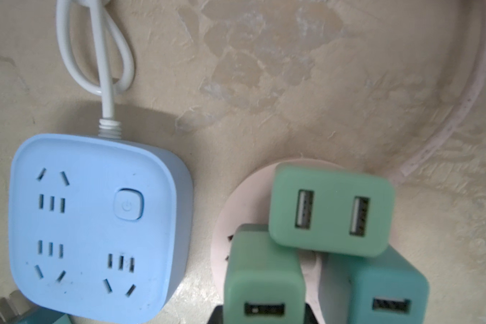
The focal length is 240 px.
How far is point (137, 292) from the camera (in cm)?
13.7
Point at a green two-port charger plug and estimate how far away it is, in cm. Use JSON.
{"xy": [262, 300], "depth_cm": 7.4}
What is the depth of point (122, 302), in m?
0.138
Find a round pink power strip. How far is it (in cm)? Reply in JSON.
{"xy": [240, 209], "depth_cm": 12.8}
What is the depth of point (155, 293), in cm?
13.6
